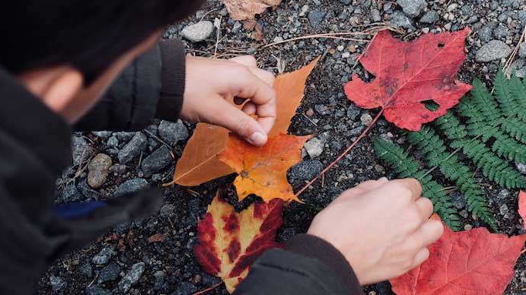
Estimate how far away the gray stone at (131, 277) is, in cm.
203.3
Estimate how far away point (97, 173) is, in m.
2.18
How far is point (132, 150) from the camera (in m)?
2.19
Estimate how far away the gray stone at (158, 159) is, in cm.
216.6
